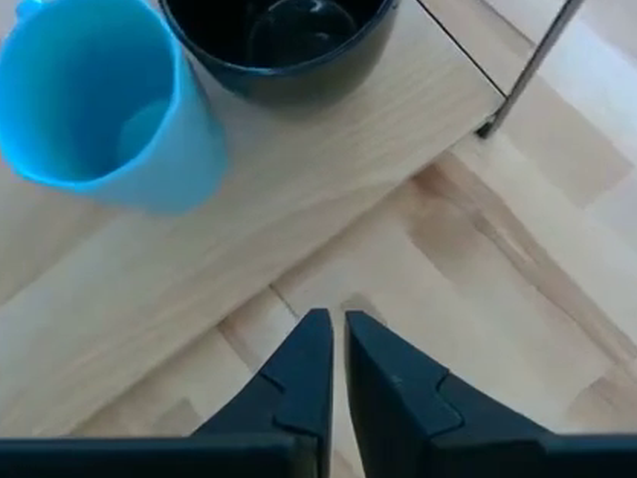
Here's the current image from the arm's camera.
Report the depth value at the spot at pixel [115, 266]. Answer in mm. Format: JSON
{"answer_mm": 291}
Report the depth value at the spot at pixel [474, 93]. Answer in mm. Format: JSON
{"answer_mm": 282}
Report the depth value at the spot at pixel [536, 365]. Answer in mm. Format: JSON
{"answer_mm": 299}
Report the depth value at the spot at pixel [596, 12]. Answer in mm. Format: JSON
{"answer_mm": 328}
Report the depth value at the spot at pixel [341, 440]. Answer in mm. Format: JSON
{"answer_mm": 305}
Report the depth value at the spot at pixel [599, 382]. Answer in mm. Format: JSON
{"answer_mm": 294}
